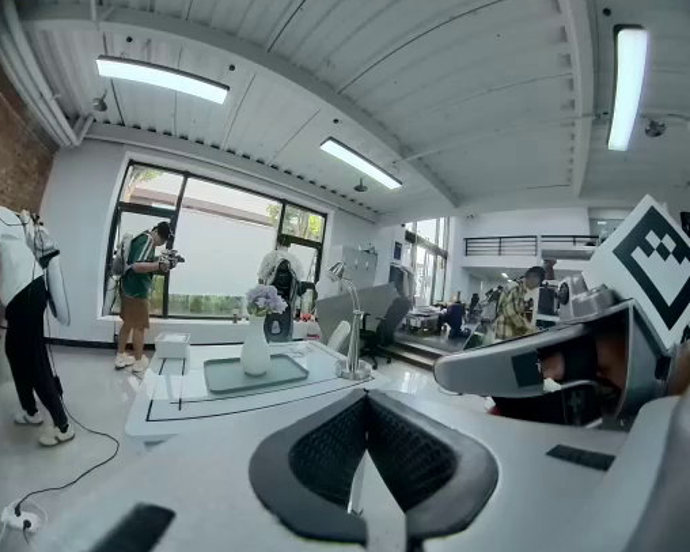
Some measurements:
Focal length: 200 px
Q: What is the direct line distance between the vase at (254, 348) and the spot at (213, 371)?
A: 17 cm
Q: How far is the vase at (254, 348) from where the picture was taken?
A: 64 cm
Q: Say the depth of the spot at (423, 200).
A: 356 cm
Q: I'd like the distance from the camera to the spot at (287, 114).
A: 191 cm
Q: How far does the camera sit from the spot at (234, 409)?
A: 43 cm
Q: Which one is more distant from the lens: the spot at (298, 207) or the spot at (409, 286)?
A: the spot at (409, 286)
